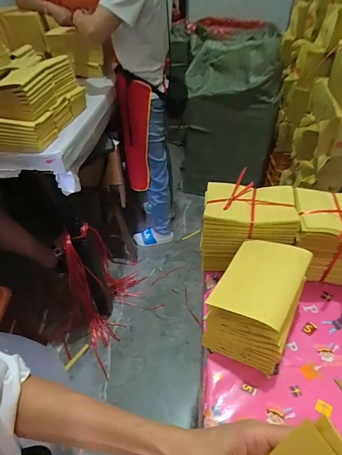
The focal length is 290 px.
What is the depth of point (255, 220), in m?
0.52
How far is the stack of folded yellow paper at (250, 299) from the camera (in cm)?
48.0
